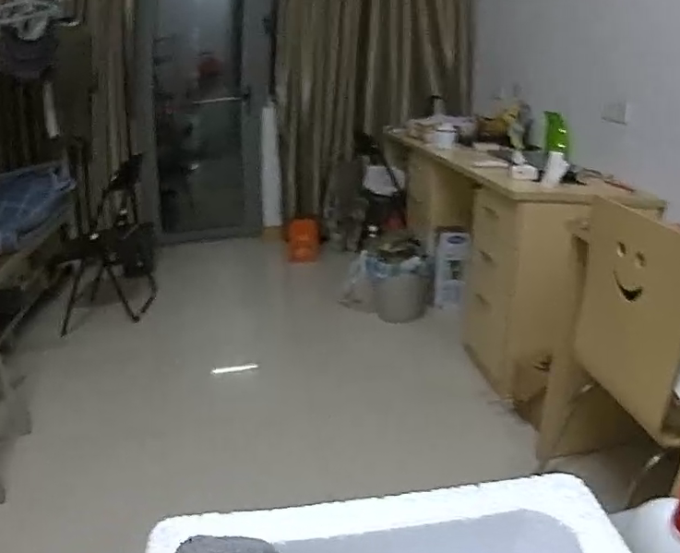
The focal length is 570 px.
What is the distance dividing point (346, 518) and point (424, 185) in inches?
99.07

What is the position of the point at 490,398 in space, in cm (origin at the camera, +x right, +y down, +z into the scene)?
(52.5, 42.3, 190.8)

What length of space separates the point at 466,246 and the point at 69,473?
1807 millimetres

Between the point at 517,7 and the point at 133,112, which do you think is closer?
the point at 517,7

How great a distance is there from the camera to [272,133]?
3578mm

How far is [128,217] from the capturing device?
3.169 meters

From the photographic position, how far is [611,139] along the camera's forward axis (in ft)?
6.638

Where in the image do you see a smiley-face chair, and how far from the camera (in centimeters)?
(631, 317), 103.6 centimeters

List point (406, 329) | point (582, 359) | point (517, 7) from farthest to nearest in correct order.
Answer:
point (517, 7) → point (406, 329) → point (582, 359)

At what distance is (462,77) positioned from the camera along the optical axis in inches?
136.79

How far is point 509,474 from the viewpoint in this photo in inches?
60.20

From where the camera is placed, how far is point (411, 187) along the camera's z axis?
9.383 feet

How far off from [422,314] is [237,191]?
5.811 ft

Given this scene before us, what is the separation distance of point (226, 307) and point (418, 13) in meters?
2.164

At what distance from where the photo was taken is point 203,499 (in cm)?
147.8

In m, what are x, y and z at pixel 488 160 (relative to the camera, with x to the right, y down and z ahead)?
(0.571, -0.482, 2.208)

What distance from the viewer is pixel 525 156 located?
2022mm

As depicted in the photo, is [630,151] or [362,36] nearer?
[630,151]

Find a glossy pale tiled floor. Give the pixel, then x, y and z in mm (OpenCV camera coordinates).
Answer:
[267,379], at (-273, 372, 2074)
